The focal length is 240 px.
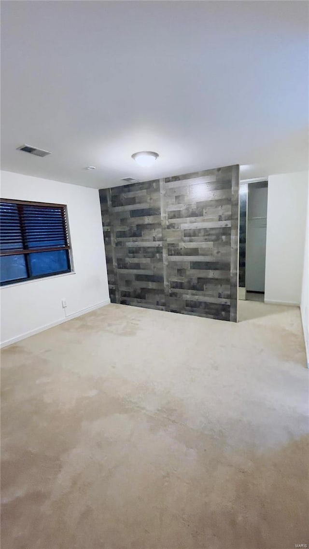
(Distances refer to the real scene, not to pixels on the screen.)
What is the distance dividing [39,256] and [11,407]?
2.35m

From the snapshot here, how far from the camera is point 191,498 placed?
134 cm

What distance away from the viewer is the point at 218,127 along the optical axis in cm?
217

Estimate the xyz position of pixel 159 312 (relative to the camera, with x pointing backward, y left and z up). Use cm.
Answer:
(-446, -9, -71)

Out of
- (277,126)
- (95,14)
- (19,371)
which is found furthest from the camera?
(19,371)

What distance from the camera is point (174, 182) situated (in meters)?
3.97

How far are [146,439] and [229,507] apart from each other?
65 cm

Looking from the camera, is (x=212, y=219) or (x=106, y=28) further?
(x=212, y=219)

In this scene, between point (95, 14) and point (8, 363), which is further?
point (8, 363)

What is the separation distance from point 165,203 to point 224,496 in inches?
146

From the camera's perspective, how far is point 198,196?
3.81 m

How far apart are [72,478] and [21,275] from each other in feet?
9.54

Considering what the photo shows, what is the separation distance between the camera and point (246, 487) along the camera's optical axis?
138 cm

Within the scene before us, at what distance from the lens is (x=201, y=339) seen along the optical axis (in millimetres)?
3275

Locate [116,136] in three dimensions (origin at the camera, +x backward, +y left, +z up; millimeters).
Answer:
(-2258, 363, 1306)

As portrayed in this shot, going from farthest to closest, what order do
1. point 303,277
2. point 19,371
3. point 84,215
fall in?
point 84,215
point 303,277
point 19,371

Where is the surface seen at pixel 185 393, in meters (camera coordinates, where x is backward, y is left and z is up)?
(-2.22, -0.28, -1.11)

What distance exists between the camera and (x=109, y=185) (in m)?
4.39

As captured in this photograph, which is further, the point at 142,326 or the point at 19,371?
the point at 142,326

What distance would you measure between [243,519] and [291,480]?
15.4 inches

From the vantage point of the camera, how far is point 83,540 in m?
1.18

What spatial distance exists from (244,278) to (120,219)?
318 centimetres

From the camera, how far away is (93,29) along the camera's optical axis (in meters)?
1.09
